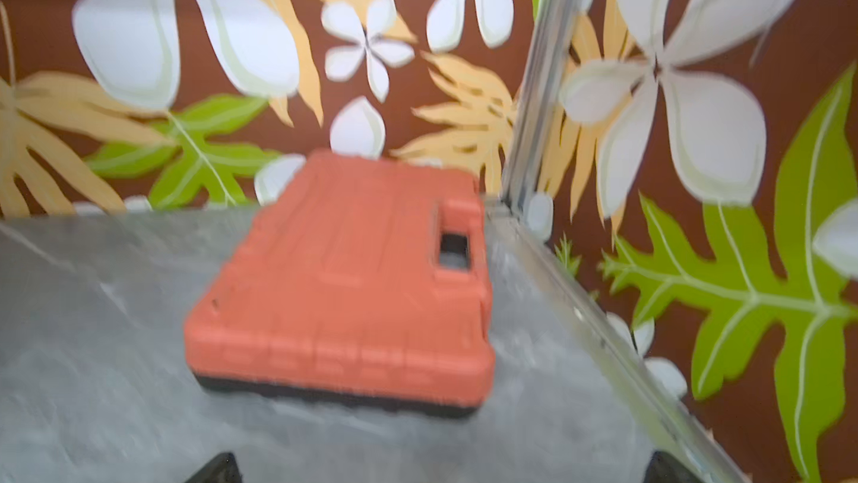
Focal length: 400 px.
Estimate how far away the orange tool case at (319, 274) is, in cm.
27.4
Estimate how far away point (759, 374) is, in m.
0.29
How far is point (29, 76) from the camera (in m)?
0.36
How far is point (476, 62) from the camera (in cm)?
47.3
